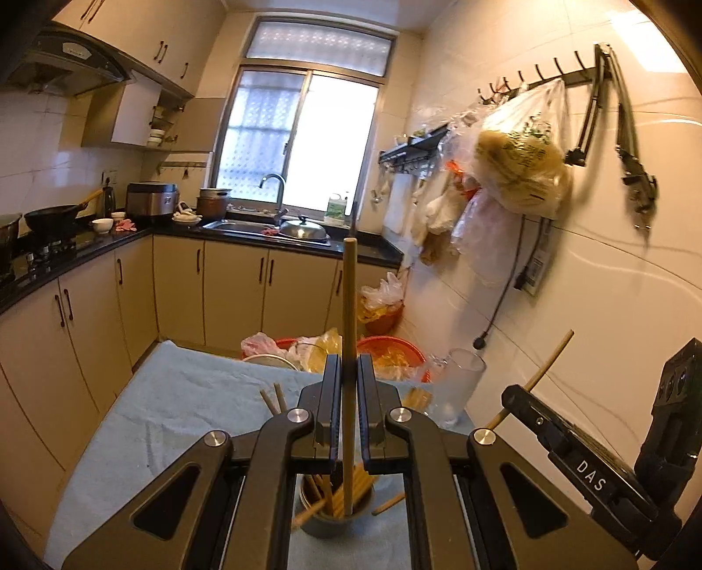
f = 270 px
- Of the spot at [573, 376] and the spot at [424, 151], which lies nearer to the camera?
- The spot at [573, 376].
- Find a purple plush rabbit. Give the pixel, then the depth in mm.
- Purple plush rabbit not found.
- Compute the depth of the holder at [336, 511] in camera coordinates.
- 209mm.
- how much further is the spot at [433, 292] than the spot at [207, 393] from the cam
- 623mm.
